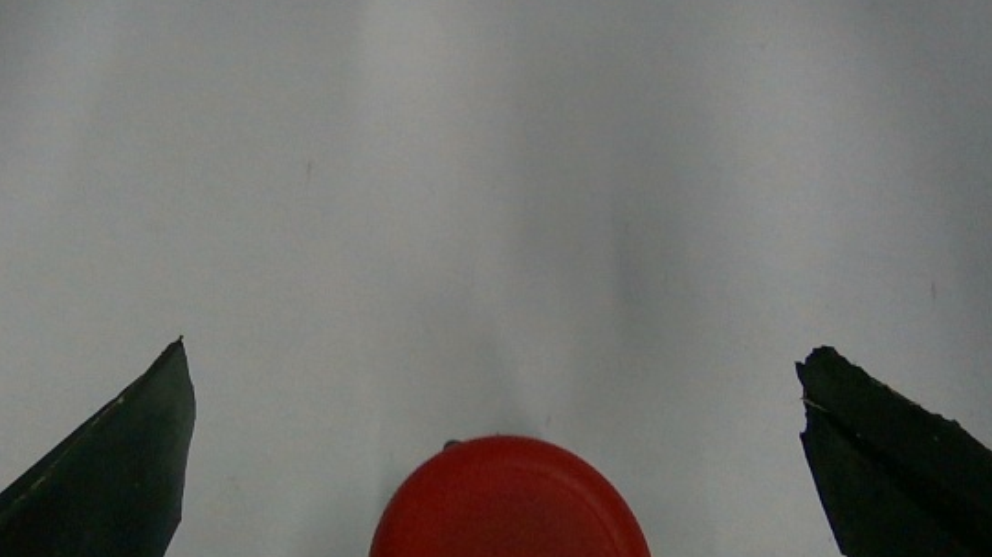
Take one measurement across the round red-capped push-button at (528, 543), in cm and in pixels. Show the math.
True size: about 3.7 cm
Opposite edges: (373, 543), (646, 543)
Size in the image = 646 - 373 = 273 px
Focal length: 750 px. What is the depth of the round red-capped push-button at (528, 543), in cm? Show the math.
Distance from the camera = focal length * true size / size in the image = 750 * 3.7 / 273 = 10.2 cm
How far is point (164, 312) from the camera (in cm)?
19.2
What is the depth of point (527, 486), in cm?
10.1
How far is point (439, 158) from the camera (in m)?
0.205
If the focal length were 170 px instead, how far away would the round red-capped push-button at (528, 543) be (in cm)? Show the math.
Distance from the camera = focal length * true size / size in the image = 170 * 3.7 / 273 = 2.3 cm
